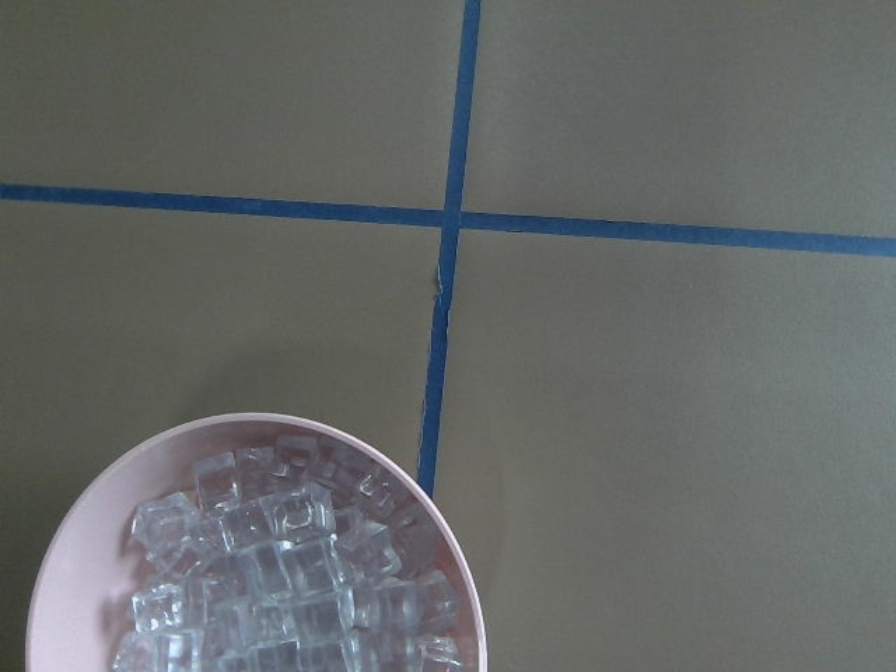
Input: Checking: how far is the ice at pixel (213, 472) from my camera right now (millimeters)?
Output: ~328 mm
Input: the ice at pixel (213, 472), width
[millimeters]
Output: ~20 mm
